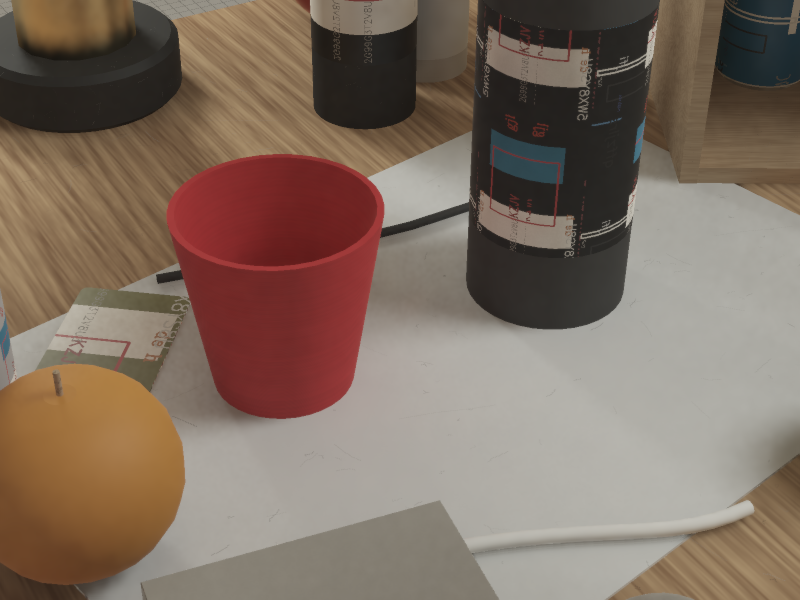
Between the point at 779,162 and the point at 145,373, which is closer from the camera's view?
the point at 145,373

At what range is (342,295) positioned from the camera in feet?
1.866

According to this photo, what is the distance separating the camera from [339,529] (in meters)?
0.492

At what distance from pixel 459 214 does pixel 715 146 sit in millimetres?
152

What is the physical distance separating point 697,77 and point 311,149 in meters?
0.214

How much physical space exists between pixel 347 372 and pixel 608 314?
0.446 feet

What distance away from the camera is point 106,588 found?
0.527m

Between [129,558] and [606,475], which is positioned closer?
[129,558]

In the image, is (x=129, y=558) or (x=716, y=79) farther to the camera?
(x=716, y=79)

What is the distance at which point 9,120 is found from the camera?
2.652ft

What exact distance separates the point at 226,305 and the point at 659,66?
0.365 metres

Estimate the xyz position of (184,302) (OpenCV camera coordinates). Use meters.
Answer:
(-0.102, 0.001, 0.672)

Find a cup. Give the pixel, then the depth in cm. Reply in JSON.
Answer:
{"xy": [278, 312], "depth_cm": 56.0}

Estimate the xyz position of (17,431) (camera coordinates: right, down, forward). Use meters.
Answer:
(-0.132, 0.045, 0.491)

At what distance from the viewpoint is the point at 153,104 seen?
817 mm

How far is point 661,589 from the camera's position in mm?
531

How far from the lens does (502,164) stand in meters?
0.618

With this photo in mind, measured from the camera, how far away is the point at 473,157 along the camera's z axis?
2.102 ft
